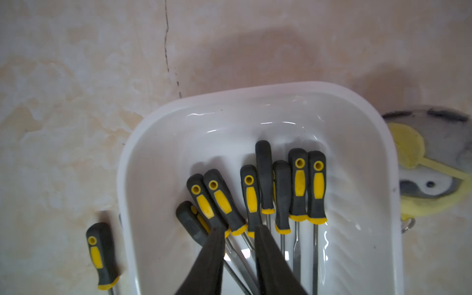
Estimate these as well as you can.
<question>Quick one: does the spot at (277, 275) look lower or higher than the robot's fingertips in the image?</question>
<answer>Lower</answer>
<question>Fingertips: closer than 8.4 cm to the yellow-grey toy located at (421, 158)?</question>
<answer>No</answer>
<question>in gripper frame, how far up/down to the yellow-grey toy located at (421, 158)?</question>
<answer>Up by 3.1 cm</answer>
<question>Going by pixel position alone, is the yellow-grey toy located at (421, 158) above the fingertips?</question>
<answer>Yes</answer>
